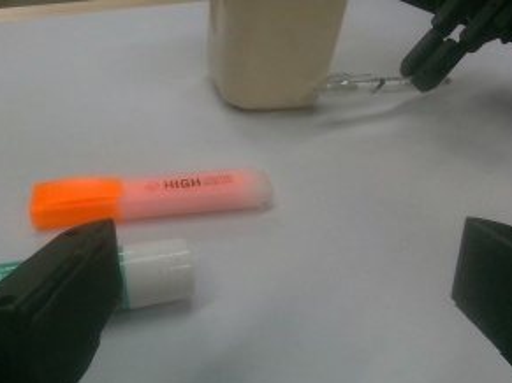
What would a ruler say the orange highlighter is, lengthwise? 12.0 cm.
Grasp planning: width of the orange highlighter? 2.1 cm.
Please report the distance between the lens and the orange highlighter. 18.3 cm.
